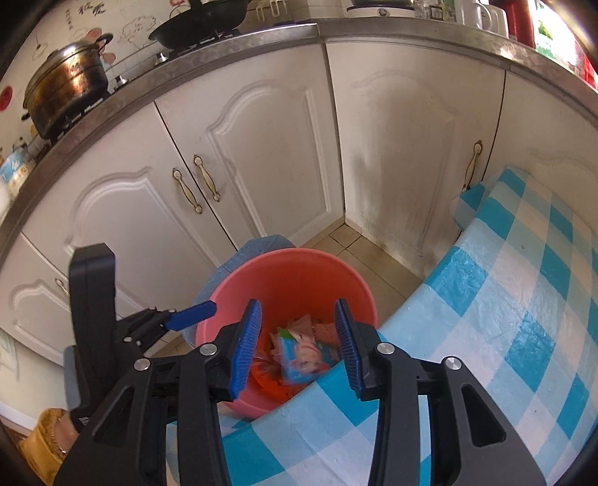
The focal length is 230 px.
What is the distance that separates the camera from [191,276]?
60.3cm

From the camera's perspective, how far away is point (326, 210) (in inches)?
31.91

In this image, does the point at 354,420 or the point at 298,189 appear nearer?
the point at 354,420

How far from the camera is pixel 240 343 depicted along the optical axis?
3.25 inches

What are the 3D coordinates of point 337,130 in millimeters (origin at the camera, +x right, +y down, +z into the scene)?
(109, -347, 614)

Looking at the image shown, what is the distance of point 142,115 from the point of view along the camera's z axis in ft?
0.97

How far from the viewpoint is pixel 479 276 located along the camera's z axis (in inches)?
6.28

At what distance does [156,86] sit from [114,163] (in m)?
0.17

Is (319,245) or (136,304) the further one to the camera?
(319,245)

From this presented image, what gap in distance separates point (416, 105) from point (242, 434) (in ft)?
1.81

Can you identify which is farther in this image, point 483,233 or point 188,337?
point 188,337

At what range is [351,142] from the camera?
1.960ft

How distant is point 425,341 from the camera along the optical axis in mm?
140

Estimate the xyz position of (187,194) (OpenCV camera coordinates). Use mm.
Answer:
(-247, -118, 451)

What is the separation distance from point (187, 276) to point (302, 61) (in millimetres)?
639

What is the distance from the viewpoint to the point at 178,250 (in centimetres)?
52.6

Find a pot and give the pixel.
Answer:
(64,94)

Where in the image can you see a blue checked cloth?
(505, 337)

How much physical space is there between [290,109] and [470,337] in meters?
0.56
